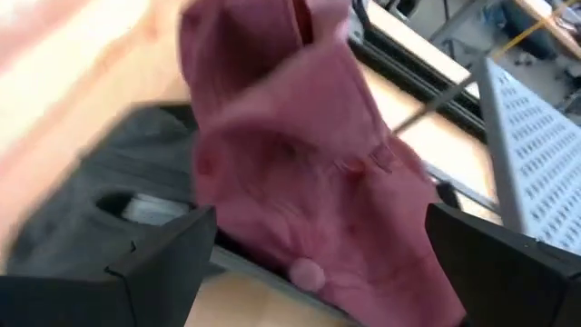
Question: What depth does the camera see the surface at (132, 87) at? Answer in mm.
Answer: 245 millimetres

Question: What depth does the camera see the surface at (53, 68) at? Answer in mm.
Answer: 222 millimetres

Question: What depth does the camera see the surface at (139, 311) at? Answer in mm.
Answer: 63 millimetres

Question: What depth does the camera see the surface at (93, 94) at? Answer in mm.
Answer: 227 millimetres

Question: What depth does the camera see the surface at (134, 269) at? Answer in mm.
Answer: 60 millimetres

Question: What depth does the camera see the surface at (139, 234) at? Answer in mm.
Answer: 172 millimetres

